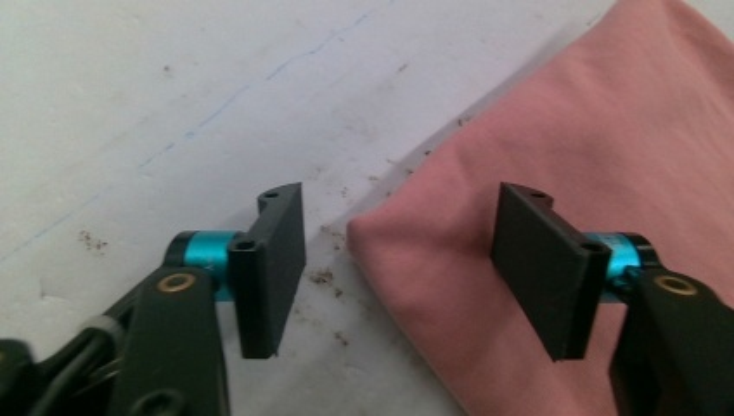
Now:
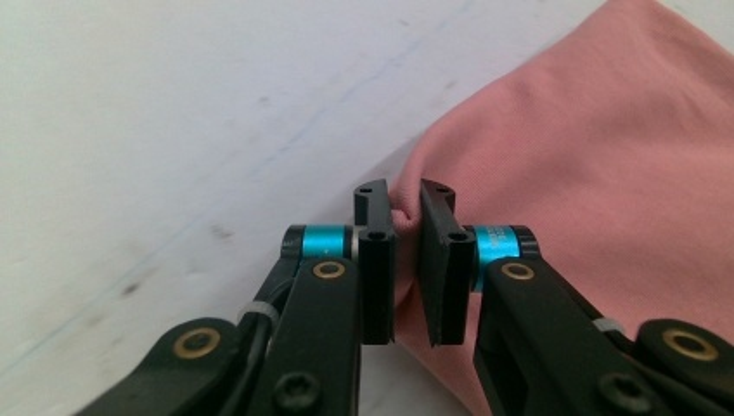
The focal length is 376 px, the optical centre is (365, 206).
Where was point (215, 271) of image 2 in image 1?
[80, 293]
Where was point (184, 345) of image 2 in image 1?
on the gripper
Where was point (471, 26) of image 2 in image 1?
[430, 3]
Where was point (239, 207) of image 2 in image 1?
[122, 207]
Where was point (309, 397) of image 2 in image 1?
on the gripper
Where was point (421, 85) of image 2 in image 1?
[368, 66]
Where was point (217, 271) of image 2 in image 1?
[82, 293]
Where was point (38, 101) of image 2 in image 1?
out of view
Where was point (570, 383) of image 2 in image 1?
on the gripper
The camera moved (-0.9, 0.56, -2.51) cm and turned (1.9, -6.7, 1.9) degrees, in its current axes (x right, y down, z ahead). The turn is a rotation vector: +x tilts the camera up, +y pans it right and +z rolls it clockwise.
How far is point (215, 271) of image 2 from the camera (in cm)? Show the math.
Same point in image 1: (80, 293)
Lens distortion: small
Corrected for the turn = (80, 293) rotated by (-1.9, 6.7, -1.9) degrees = (145, 307)
Disparity in x = 145 - 215 = -70 px
Pixels from centre = 145 - 365 = -220 px
Depth = (focal length × move right - pixels from centre × move ahead) / disparity = (376 × (-0.9) - (-220) × (-2.51)) / (-70) = (-338.4 - 552.2) / (-70) = -890.6 / (-70) = 12.7 cm
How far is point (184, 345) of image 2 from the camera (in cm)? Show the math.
Same point in image 1: it moves with the camera, so can't triangulate
Depth ≈ 5.7 cm
